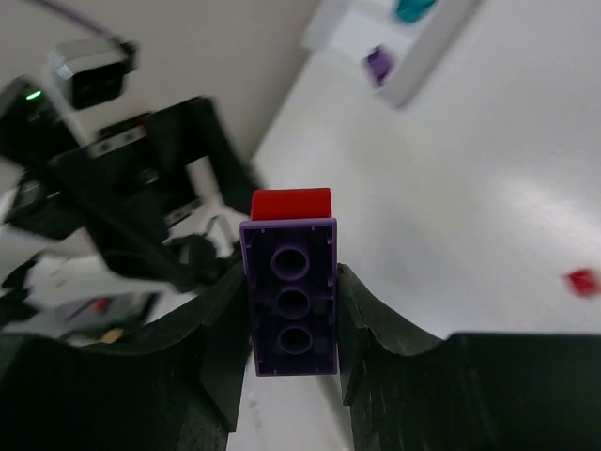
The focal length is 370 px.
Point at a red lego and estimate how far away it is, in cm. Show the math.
Location: (291, 203)
Opposite edges: (252, 205), (331, 202)
Span in pixels = √((331 − 252)² + (205 − 202)²) = 79 px
True span ≈ 2.7 cm
Distance = focal length × true span ÷ span in pixels = 370 × 2.7 ÷ 79 = 12.6 cm
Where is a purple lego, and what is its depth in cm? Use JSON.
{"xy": [291, 296], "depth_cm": 13.1}
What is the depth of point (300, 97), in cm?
67.4
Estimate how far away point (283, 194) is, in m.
0.13
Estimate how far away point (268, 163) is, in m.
0.71
